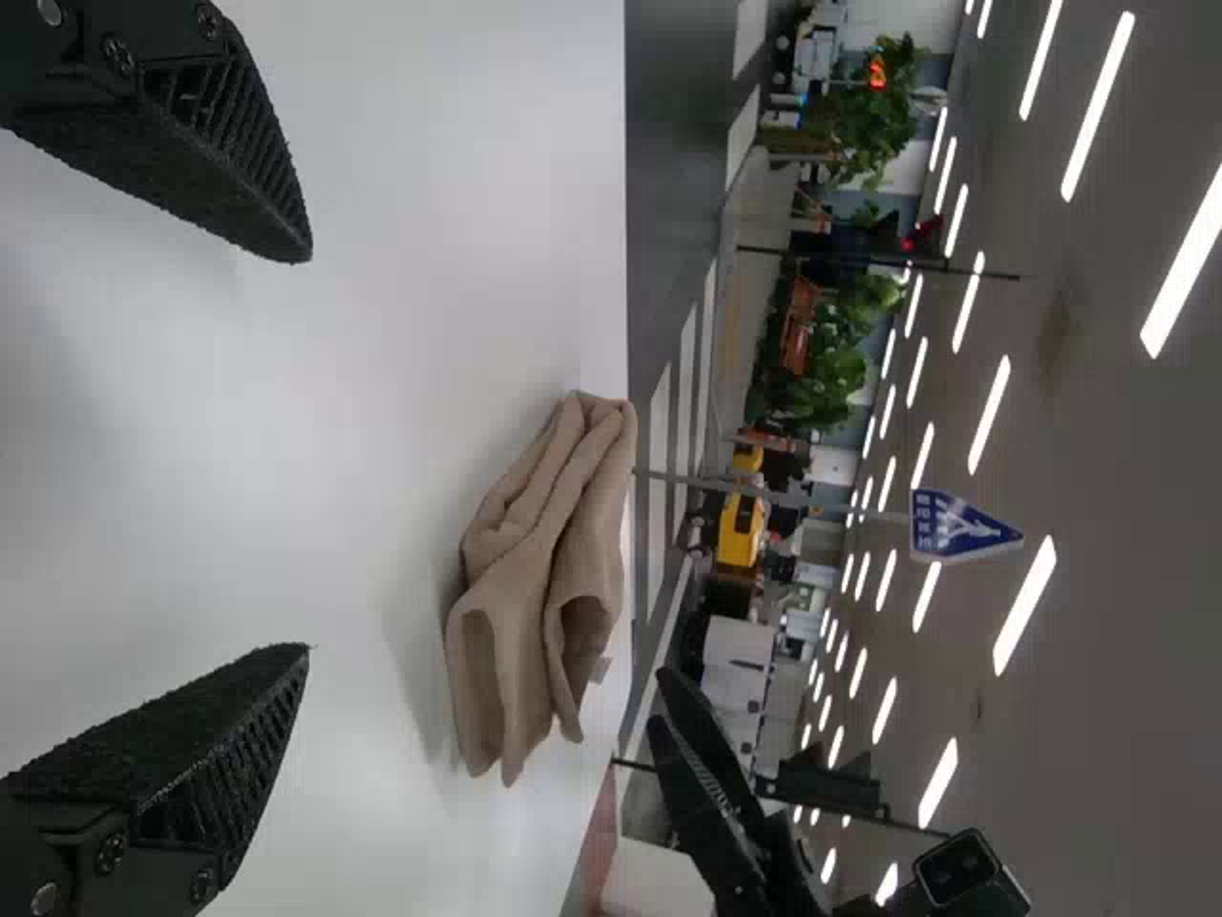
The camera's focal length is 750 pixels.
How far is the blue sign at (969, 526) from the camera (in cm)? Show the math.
Physical span ~ 44.3 cm
Opposite edges: (911, 526), (1011, 526)
Span in pixels = 1011 - 911 = 100 px
Distance = focal length * physical span / span in pixels = 750 * 44.3 / 100 = 332.2 cm
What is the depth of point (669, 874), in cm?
618.9
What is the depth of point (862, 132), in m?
8.535
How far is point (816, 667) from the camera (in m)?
9.715
